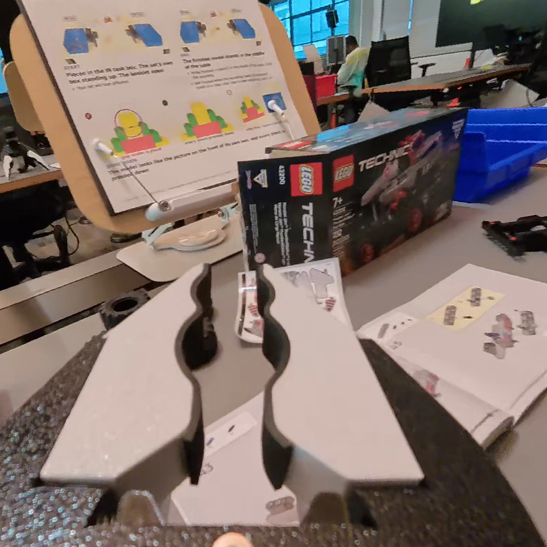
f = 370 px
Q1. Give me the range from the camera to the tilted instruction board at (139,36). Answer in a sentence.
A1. I'd estimate 16.3 inches.

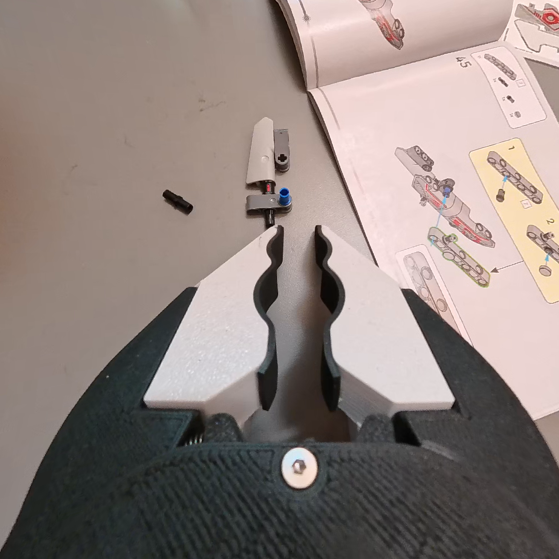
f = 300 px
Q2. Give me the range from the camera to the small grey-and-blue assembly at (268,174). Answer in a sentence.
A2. I'd estimate 6.0 inches.

